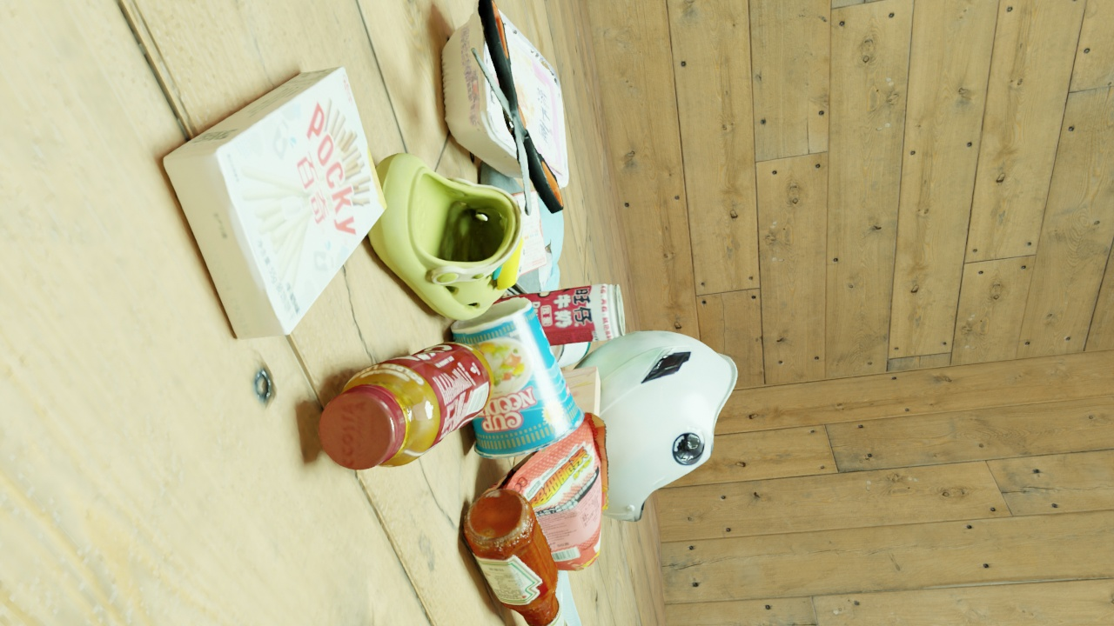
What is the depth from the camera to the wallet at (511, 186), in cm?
83.7
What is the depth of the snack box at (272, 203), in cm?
39.2
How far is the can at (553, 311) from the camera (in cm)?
76.0
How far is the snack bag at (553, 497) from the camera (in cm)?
75.6
